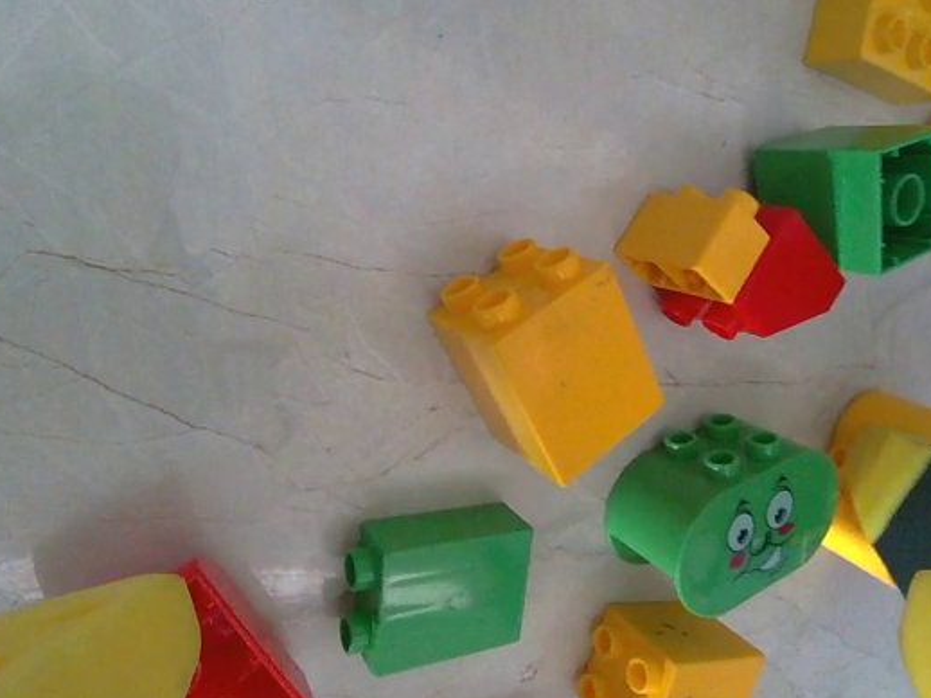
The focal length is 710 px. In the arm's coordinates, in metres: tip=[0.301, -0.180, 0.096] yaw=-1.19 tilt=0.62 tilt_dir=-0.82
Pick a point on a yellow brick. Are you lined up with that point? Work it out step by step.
Yellow brick: pixel (894, 22)
Going straight down, the gripper lands at: (347, 434)
Gap right in the image: about 0.147 m
Gap up in the image: about 0.094 m
Image right, in the arm's axes = (cos(yaw), sin(yaw)) = (cos(-1.19), sin(-1.19)) = (0.372, -0.928)
Image up, in the arm's axes = (-sin(yaw), cos(yaw)) = (0.928, 0.372)
Move = gap right * image right + gap up * image up = 0.147 * (0.372, -0.928) + 0.094 * (0.928, 0.372) = (0.142, -0.101) m
Target = tip + move = (0.301, -0.180) + (0.142, -0.101) = (0.443, -0.281) m
Length of the move = sqrt(0.142^2 + (-0.101)^2) = 0.174 m
Lined up (within 0.02 m)? 0.174 >= 0.02, so no
